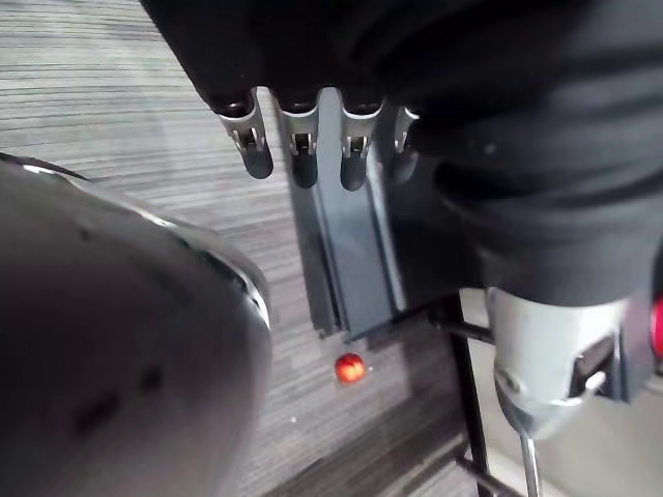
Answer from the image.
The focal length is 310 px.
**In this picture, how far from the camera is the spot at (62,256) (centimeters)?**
13.1cm from the camera.

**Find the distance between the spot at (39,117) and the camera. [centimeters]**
Looks like 49.3cm.

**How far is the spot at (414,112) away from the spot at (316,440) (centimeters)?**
I'd say 73.5cm.

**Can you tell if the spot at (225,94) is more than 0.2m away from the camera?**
No.

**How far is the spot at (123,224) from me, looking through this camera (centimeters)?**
The camera is 16.8cm from the spot at (123,224).

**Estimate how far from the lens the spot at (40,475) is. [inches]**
The depth is 4.4in.

